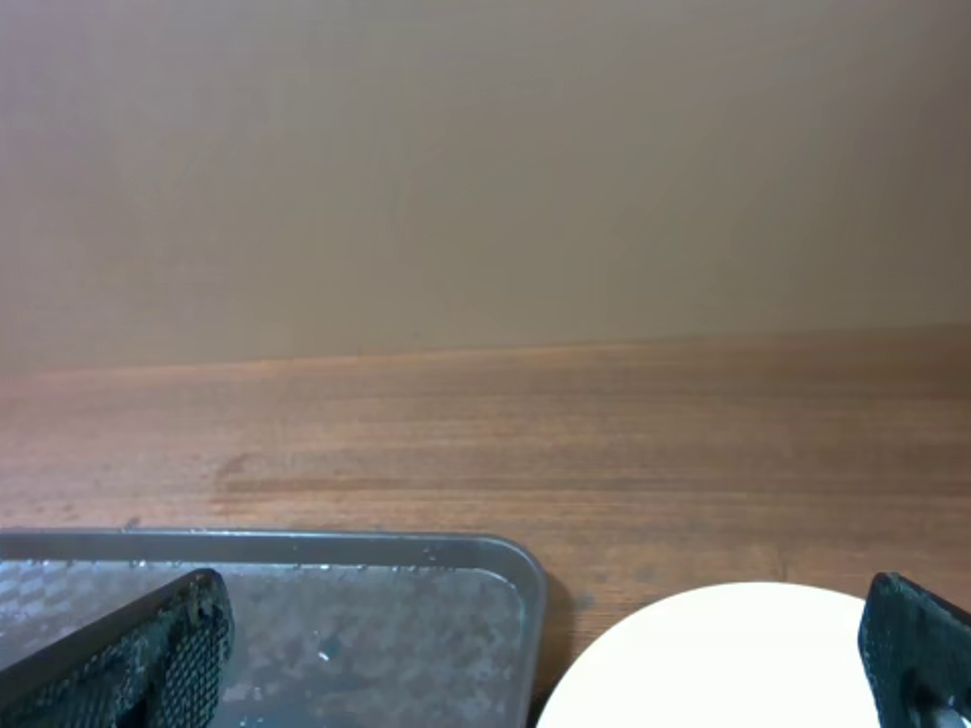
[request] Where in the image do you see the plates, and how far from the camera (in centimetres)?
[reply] (x=755, y=658), 28.0 cm
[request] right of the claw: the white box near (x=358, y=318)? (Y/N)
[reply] I can't find the white box in this picture.
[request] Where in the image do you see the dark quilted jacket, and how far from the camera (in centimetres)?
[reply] I don't see any dark quilted jacket in this image.
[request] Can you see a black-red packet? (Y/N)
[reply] N
